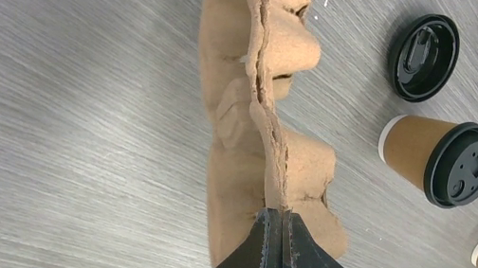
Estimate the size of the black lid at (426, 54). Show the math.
True size ≈ 9.1 cm
Edges: (393, 87), (456, 25)
Size in the image = √((456 − 393)² + (87 − 25)²) = 88 px
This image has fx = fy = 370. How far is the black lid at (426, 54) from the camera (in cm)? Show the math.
Depth = focal length × true size ÷ size in the image = 370 × 9.1 ÷ 88 = 38.3 cm
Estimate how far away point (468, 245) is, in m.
0.614
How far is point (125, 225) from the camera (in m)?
0.317
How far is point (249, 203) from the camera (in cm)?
18.1
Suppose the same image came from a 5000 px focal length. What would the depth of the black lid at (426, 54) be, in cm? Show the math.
Depth = focal length × true size ÷ size in the image = 5000 × 9.1 ÷ 88 = 517.0 cm
